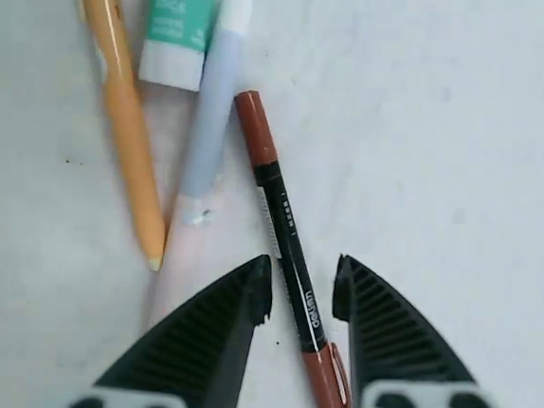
- range to the brown-capped marker at pixel 265,180: 15.7 cm.
- the spot at 46,166 camera range: 15.9 cm.
- the spot at 316,321 depth value: 17.0 cm.
- camera range to the spot at 395,379: 8.2 cm.
- the brown-capped marker at pixel 265,180 to the spot at 46,166 dist: 7.9 cm.
- depth of the spot at 72,338: 17.2 cm.
- Distance (the spot at 472,178, the spot at 316,321): 8.6 cm.
